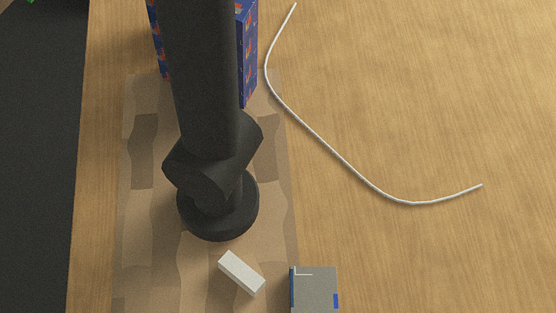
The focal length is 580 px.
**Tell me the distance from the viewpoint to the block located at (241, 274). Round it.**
~0.81 metres

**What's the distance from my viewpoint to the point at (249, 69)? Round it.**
~0.92 metres

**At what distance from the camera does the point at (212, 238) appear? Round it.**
~0.84 metres

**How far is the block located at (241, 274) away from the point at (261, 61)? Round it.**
~0.40 metres

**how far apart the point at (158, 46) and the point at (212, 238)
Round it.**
~0.32 metres

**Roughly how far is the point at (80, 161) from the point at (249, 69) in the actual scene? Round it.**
~0.31 metres

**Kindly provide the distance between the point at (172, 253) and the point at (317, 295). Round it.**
~0.22 metres

